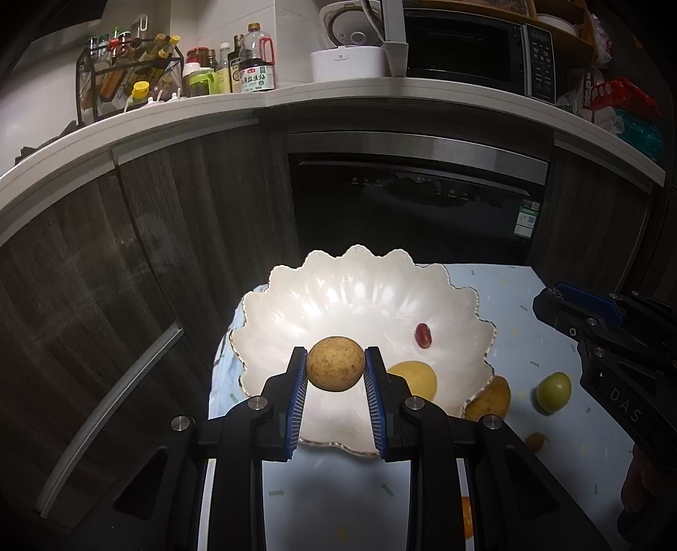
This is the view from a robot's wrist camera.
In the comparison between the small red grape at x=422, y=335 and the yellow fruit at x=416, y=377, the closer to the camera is the yellow fruit.
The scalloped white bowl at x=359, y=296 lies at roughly 14.5 in from the camera.
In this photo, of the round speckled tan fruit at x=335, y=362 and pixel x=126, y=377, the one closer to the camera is the round speckled tan fruit at x=335, y=362.
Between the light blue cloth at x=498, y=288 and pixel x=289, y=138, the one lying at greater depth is pixel x=289, y=138.
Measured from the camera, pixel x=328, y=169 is 21.6 in away.
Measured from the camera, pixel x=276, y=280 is 13.0 in away.
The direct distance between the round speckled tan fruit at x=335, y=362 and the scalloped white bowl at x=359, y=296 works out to 10.4 in.
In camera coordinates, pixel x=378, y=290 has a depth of 14.5 in.
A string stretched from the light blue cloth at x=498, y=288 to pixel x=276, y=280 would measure 14.3 in.
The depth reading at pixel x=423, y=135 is 16.6 in.
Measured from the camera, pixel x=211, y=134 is 15.5 in away.
